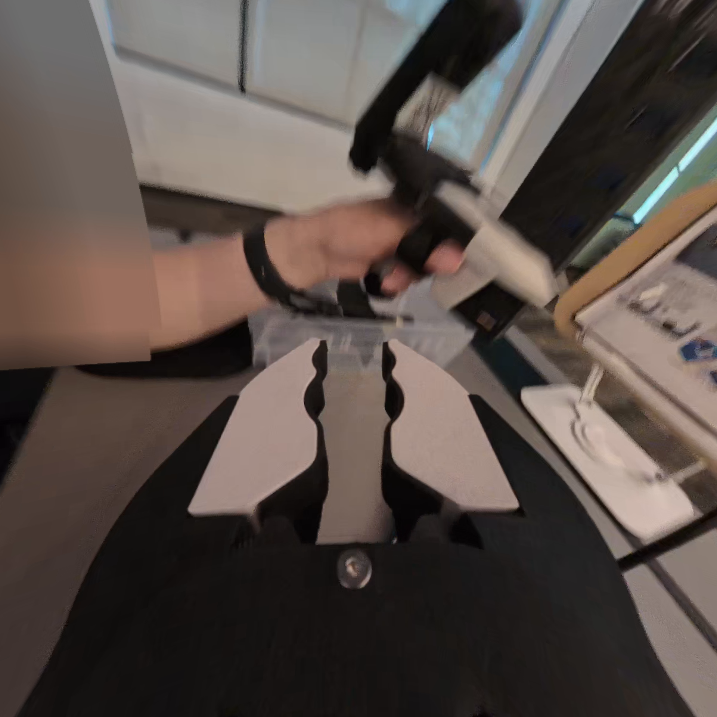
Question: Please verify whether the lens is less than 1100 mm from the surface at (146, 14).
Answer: no

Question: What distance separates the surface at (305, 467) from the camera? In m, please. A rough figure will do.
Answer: 0.07

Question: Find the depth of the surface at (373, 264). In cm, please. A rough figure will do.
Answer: 25

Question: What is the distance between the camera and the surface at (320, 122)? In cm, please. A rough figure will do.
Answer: 232

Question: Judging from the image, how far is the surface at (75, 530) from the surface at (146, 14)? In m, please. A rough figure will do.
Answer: 2.81

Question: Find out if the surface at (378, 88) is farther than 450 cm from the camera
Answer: no

